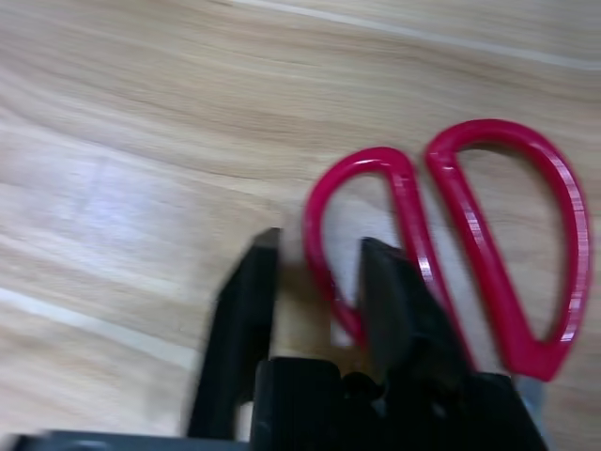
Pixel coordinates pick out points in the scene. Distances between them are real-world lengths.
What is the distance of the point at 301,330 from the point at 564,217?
9.0 centimetres

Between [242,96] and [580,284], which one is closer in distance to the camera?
[580,284]

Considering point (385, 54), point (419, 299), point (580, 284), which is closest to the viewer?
point (419, 299)

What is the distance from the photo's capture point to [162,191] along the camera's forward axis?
0.439 ft

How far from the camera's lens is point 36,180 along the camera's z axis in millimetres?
141

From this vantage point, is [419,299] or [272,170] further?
[272,170]

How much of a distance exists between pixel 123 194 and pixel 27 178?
4.1 cm

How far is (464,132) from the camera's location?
11.8 cm

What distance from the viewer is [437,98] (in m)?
0.129

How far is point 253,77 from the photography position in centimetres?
14.0

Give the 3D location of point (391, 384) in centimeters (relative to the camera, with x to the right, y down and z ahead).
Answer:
(1.7, 2.8, 6.5)

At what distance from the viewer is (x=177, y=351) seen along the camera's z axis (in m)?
0.120

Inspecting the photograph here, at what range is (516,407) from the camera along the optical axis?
63 millimetres

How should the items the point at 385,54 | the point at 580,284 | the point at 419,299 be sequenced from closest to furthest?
the point at 419,299, the point at 580,284, the point at 385,54

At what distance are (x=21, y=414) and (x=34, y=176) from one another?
84mm

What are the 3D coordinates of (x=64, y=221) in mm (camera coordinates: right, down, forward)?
(-85, -2, 136)

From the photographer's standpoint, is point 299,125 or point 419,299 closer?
point 419,299

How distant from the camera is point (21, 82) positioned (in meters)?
0.153

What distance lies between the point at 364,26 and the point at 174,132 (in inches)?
3.22

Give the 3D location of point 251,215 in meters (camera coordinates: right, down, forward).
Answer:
(-0.015, -0.004, 0.128)

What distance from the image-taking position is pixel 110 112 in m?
0.144

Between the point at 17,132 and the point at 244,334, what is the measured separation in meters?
0.136

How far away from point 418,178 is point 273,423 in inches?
3.72
